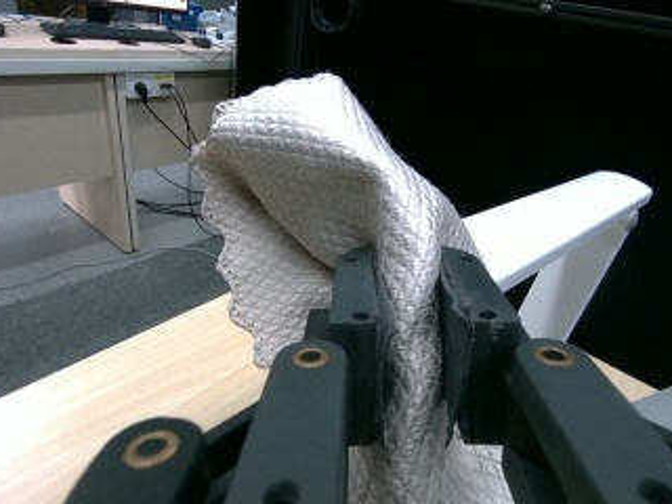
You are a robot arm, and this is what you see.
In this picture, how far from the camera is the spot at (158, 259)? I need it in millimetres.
About 1791 mm.
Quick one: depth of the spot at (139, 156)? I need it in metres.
About 1.658 m.
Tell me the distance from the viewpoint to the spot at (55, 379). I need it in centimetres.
About 47.9 cm.
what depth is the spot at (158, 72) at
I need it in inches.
About 61.0 in.
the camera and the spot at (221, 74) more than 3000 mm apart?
No.
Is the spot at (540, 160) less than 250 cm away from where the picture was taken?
Yes.
